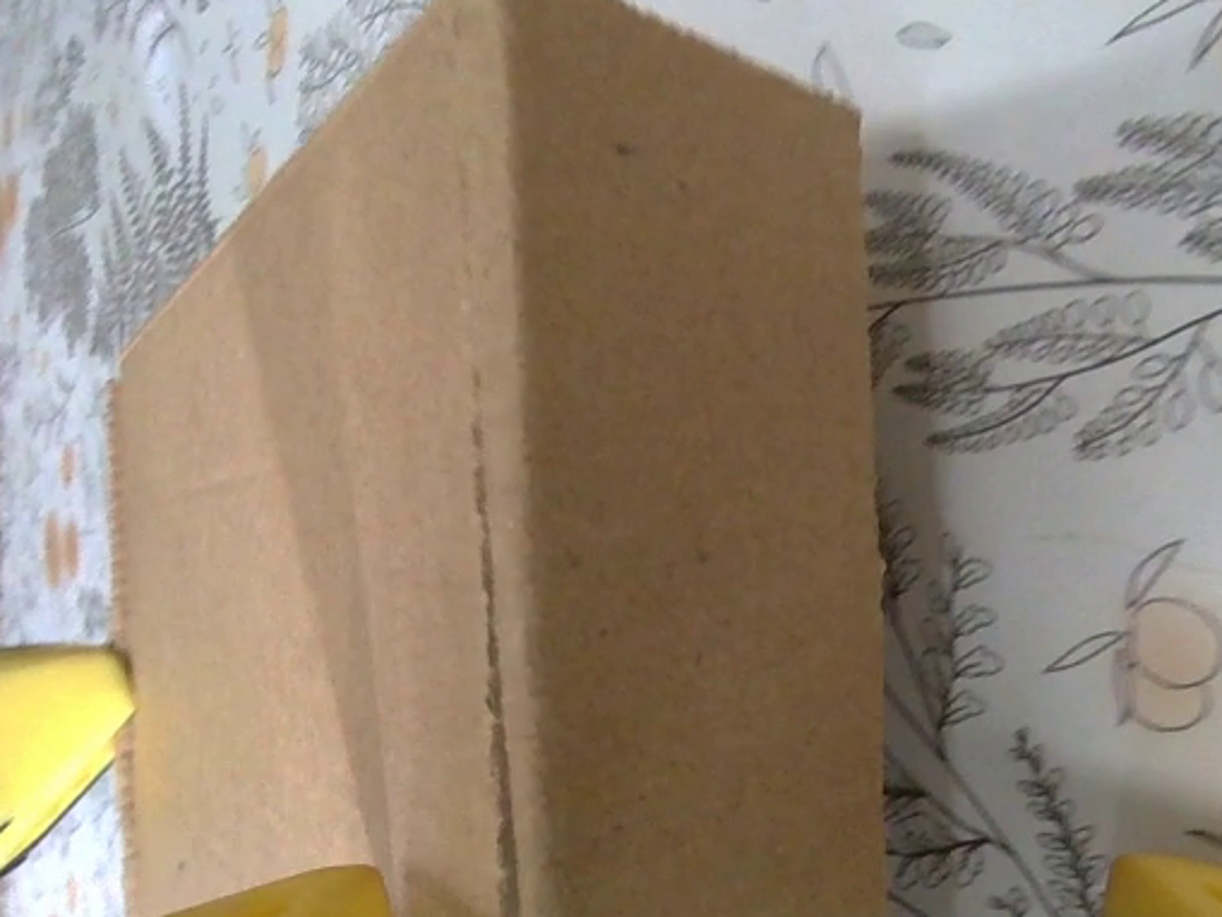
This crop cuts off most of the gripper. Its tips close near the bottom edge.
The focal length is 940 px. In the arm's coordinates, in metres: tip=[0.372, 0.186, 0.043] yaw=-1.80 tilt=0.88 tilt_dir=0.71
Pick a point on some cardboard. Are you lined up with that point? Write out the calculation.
Cardboard: at (498, 567)
Spot straight below the gripper: (748, 906)
Error right in the image: about 0.003 m
Error up in the image: about 0.034 m
Image right, in the arm's axes = (cos(yaw), sin(yaw)) = (cos(-1.80), sin(-1.80)) = (-0.227, -0.974)
Image up, in the arm's axes = (-sin(yaw), cos(yaw)) = (0.974, -0.227)
Move = error right * image right + error up * image up = 0.003 * (-0.227, -0.974) + 0.034 * (0.974, -0.227) = (0.032, -0.011) m
Target = tip + move = (0.372, 0.186) + (0.032, -0.011) = (0.404, 0.175) m
Length of the move = sqrt(0.032^2 + (-0.011)^2) = 0.034 m
Lined up (within 0.02 m)? 0.034 >= 0.02, so no
